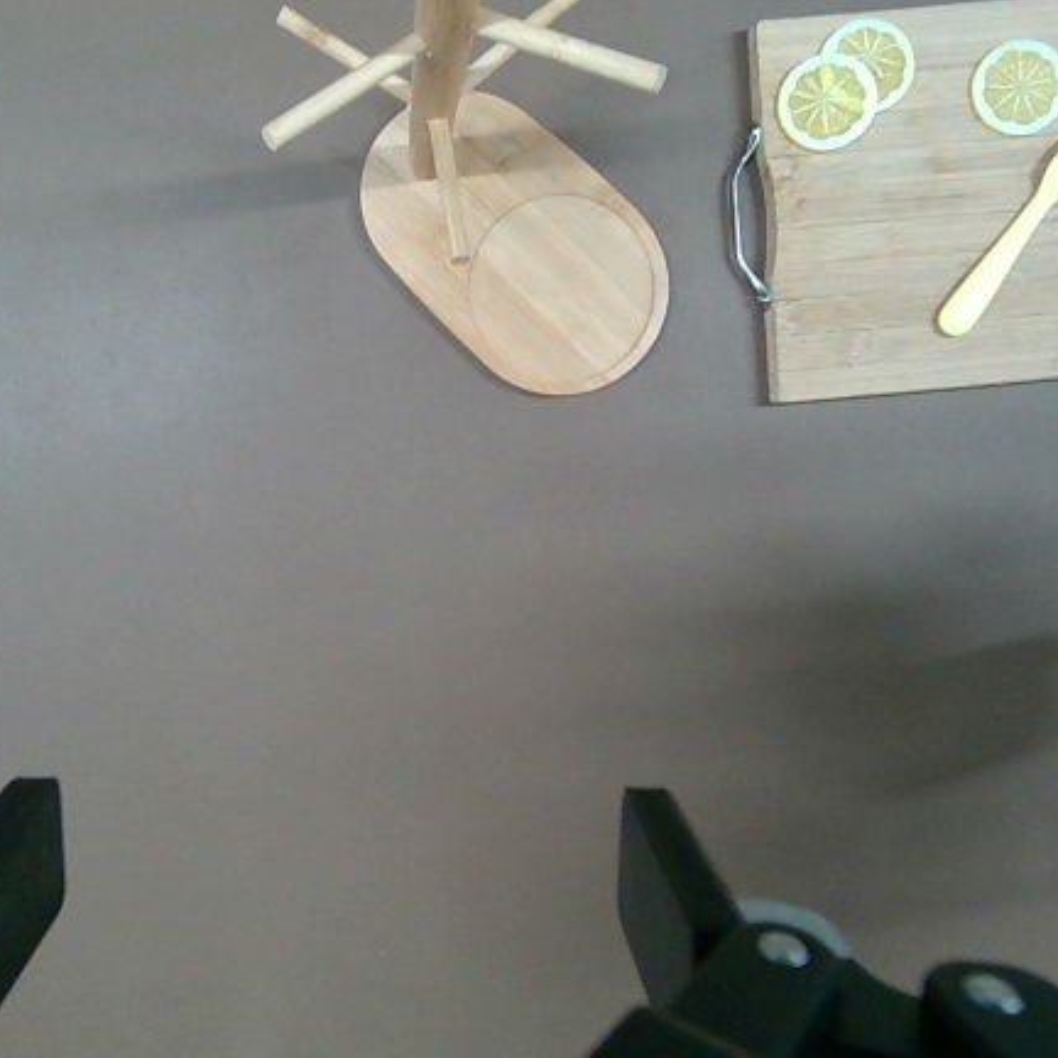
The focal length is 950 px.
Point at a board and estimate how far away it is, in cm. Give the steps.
Pixel: (880, 224)
Edge pixels: (956, 5), (990, 383)
Span in the image = sqrt((990 - 956)**2 + (383 - 5)**2) = 380 px
Real span ~ 23.7 cm
Depth = focal length * real span / span in the image = 950 * 23.7 / 380 = 59.2 cm
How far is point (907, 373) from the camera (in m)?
0.605
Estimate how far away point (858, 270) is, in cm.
59.9
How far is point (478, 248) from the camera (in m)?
0.603
